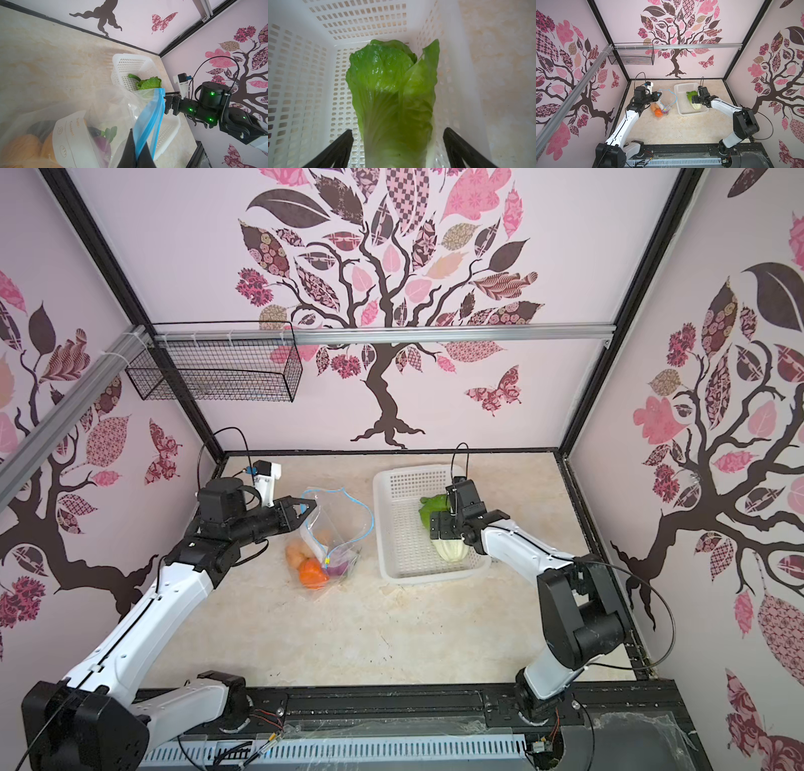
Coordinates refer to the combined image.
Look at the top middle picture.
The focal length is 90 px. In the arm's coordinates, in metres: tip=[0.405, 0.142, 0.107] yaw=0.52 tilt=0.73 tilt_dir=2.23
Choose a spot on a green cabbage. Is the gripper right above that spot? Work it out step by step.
Green cabbage: at (383, 81)
Where the gripper would land: (397, 133)
Offset right in the image: about -0.010 m
Offset up in the image: about 0.046 m
Image right, in the arm's axes = (cos(yaw), sin(yaw)) = (cos(0.52), sin(0.52)) = (0.868, 0.497)
Image up, in the arm's axes = (-sin(yaw), cos(yaw)) = (-0.497, 0.868)
Move = offset right * image right + offset up * image up = -0.010 * (0.868, 0.497) + 0.046 * (-0.497, 0.868) = (-0.032, 0.035) m
New position = tip + move = (0.405, 0.142) + (-0.032, 0.035) = (0.373, 0.177) m
Length of the move = sqrt((-0.032)^2 + 0.035^2) = 0.047 m
Lined up (within 0.02 m)? 0.047 >= 0.02, so no
